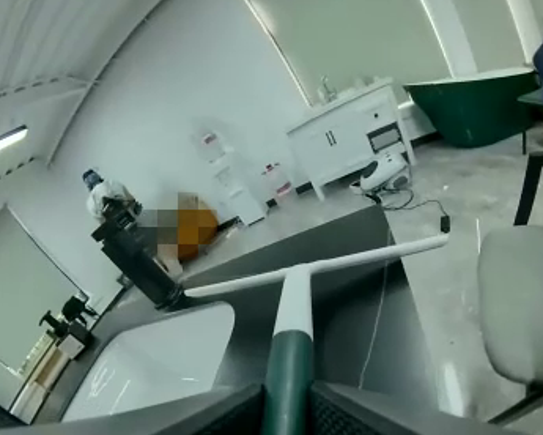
(1) camera to the spot at column 380, row 95 distance pls
Measure in feet. Tell me briefly.
Solution: About 6.1 feet.
(2) Which object, the spot at column 244, row 342 or the spot at column 107, row 271, has more distance to the camera? Answer in a sentence.
Solution: The spot at column 107, row 271 is the more distant one.
(3) Which is at less depth: the spot at column 266, row 185 or the spot at column 315, row 196? Tell me briefly.
Solution: The spot at column 315, row 196, I think.
(4) Range to the spot at column 295, row 182? Measure in feet. Answer in a sentence.
Solution: That's 9.7 feet.
